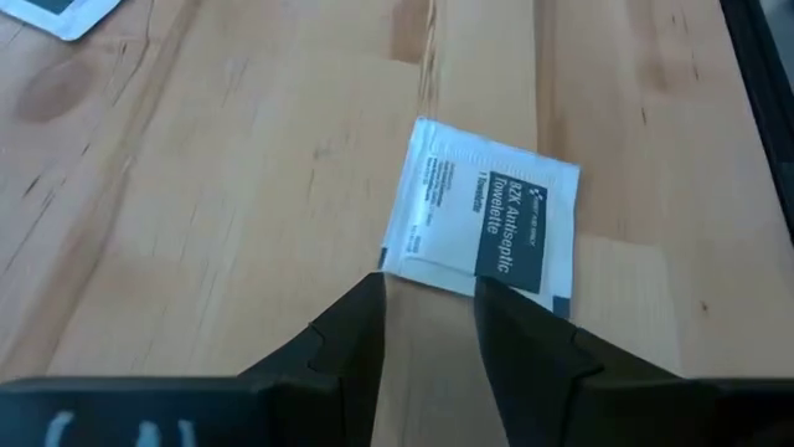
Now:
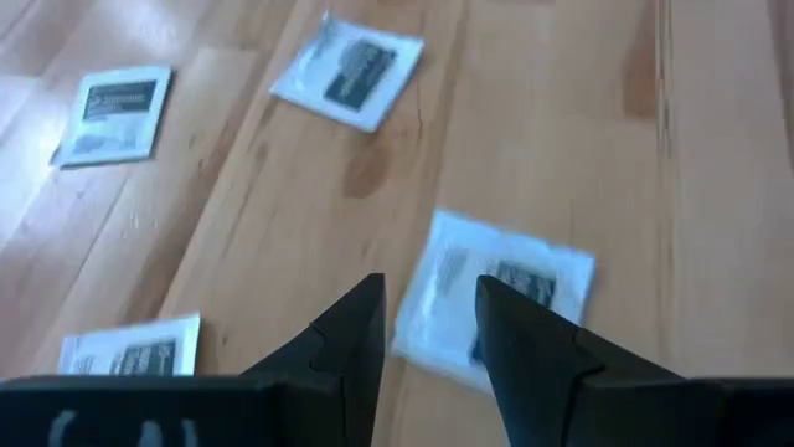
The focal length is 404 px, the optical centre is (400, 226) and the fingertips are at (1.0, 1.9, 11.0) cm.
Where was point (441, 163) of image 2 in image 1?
[166, 86]
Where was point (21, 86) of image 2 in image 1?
out of view
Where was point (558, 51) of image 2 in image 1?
out of view
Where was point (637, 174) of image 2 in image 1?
[393, 114]
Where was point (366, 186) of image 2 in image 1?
[53, 106]
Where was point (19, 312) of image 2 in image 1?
out of view
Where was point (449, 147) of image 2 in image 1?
[181, 69]
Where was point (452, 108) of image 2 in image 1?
[193, 26]
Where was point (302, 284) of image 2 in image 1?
out of view
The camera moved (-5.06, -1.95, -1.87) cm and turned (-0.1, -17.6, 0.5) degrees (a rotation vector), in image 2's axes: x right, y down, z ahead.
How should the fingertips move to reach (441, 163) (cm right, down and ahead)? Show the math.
In image 1: (166, 86)
Lens distortion: small
Corrected for the turn = (166, 86) rotated by (0.1, 17.6, -0.5) degrees = (309, 103)
Parallax in x = 309 - 441 = -132 px
Pixels from centre = 309 - 400 = -91 px
Depth = (focal length * move right - pixels from centre * move ahead) / parallax = (404 * (-5.06) - (-91) * (-1.87)) / (-132) = (-2044.24 - 170.17) / (-132) = -2214.41 / (-132) = 16.8 cm
Right of the camera = (x - centre x) * depth / focal length = (441 - 400) * 16.8 / 404 = 1.7 cm
Down from the camera = (y - centre y) * depth / focal length = (163 - 226) * 16.8 / 404 = -2.6 cm
From the fingertips = (right, down, depth) - fingertips = (1.7, -2.6, 16.8) - (1.0, 1.9, 11.0) = (0.7, -4.5, 5.8) cm
Between the fingers? no
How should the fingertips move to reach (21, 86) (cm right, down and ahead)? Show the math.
In image 1: out of view, so can't triangulate
Estimated depth: about 21.9 cm
Right of the camera: about -20.8 cm
Down from the camera: about -7.7 cm
From the fingertips = (right, down, depth) - fingertips = (-20.8, -7.7, 21.9) - (1.0, 1.9, 11.0) = (-21.8, -9.6, 10.9) cm
Between the fingers? no
